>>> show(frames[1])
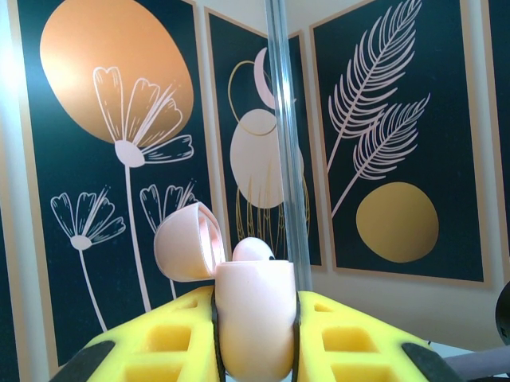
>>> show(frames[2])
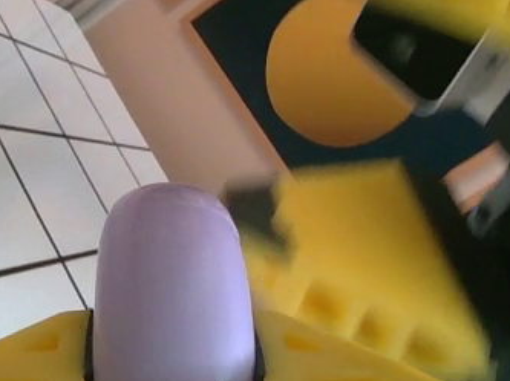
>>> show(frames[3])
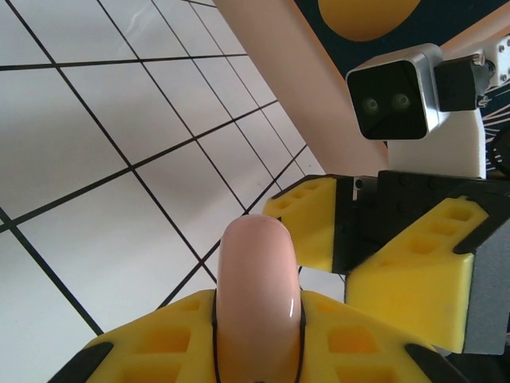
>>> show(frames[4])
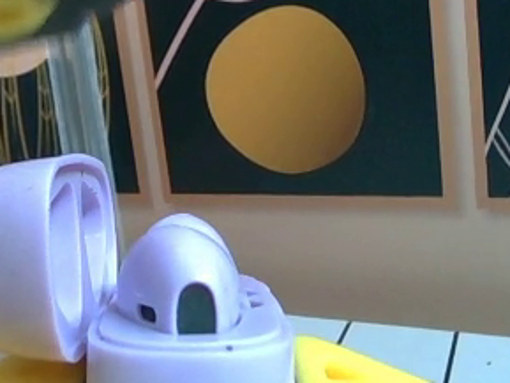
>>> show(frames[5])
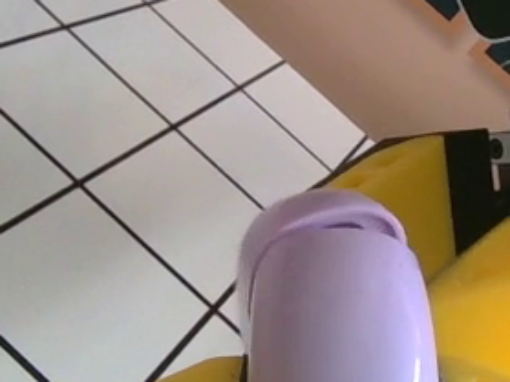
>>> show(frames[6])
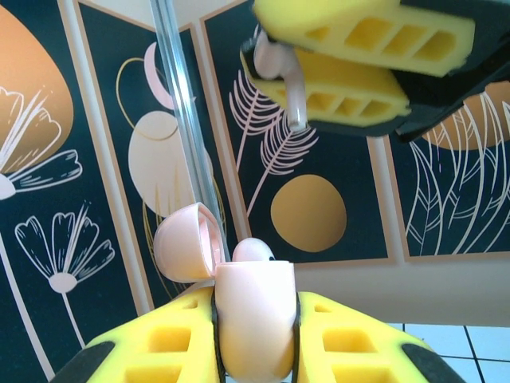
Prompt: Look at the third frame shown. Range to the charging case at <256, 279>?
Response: The charging case at <256, 279> appears at a camera distance of 6.9 cm.

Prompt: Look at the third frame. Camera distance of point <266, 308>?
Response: The camera is separated from point <266, 308> by 6.7 cm.

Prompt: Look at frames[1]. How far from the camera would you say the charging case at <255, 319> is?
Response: The distance between the lens and the charging case at <255, 319> is 7.4 cm.

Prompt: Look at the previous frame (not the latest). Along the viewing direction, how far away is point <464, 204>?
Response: The camera depth at point <464, 204> is 17.4 cm.

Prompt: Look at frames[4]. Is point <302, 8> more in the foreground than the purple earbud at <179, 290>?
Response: no

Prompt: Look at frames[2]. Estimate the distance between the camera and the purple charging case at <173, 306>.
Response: In camera coordinates, the purple charging case at <173, 306> has a depth of 7.1 cm.

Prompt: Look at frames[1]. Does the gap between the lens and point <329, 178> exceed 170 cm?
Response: no

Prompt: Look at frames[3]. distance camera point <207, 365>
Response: Point <207, 365> is at a depth of 6.6 cm.

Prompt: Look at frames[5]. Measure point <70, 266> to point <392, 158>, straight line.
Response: The Euclidean distance from point <70, 266> to point <392, 158> measures 22.9 cm.

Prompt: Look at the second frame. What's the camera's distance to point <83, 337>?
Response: From the lens, point <83, 337> is about 8.4 cm away.

